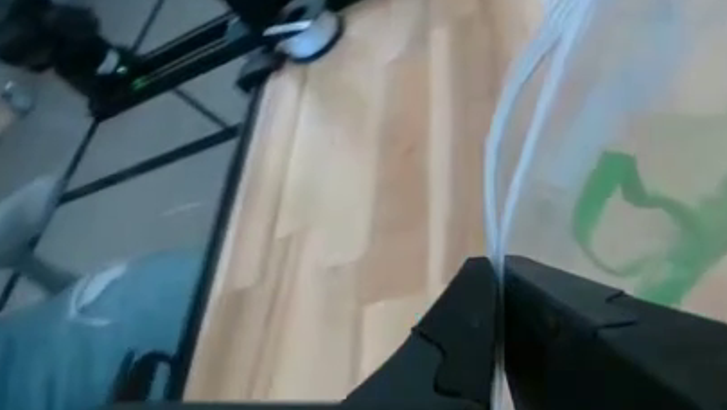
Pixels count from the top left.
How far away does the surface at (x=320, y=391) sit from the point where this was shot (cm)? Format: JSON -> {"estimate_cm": 34.9}
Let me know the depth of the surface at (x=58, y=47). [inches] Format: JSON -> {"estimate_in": 25.6}
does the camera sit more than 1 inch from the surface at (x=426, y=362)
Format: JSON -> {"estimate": true}
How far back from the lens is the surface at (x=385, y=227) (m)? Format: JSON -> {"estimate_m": 0.392}
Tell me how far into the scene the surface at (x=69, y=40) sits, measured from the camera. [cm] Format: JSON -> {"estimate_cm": 64.9}
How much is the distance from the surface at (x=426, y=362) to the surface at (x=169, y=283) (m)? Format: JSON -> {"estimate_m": 0.574}
